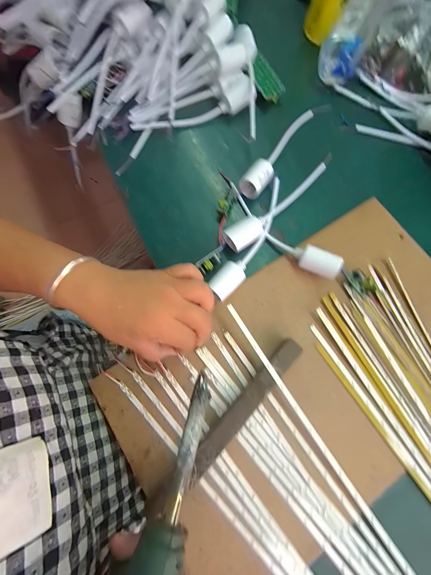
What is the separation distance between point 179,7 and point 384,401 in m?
0.533

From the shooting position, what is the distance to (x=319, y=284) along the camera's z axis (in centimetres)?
28.3

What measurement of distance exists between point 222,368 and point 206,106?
37.0 centimetres

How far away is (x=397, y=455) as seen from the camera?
0.803ft

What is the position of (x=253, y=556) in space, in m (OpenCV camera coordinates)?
(0.036, 0.256, 0.216)

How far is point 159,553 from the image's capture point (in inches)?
5.34

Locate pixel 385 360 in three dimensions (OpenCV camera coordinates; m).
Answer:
(0.193, 0.082, 0.258)

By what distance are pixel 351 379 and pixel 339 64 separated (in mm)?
456

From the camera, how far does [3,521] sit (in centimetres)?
13.9

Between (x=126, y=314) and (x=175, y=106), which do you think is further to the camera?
(x=175, y=106)

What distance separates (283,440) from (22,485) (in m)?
0.223

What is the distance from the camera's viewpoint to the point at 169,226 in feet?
0.972

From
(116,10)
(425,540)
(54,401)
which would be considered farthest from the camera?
(116,10)

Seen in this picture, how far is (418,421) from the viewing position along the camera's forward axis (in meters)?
0.251

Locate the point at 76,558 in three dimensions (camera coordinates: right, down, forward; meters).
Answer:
(-0.096, 0.187, 0.157)

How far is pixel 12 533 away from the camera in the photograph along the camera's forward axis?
0.460ft

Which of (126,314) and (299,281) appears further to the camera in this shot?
(299,281)

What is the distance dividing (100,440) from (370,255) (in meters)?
0.397

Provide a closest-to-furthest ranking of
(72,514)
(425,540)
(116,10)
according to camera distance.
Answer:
(72,514) < (425,540) < (116,10)

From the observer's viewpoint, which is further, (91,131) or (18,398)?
(91,131)

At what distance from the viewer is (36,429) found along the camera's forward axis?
6.84 inches

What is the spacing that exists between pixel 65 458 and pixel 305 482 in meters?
0.228

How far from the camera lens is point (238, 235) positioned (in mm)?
281
